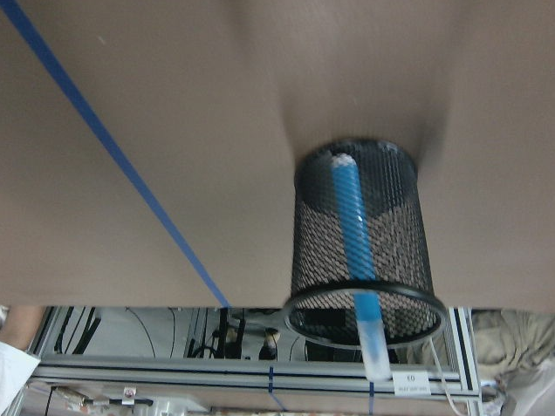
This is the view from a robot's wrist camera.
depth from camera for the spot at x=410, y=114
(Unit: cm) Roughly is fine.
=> 20 centimetres
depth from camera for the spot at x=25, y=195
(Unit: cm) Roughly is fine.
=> 31 centimetres
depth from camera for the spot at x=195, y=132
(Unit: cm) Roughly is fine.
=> 24 centimetres
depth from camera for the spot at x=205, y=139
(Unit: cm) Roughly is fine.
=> 24 centimetres
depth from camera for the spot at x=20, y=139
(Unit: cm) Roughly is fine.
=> 26 centimetres
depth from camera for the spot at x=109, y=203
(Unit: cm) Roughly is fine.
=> 32 centimetres
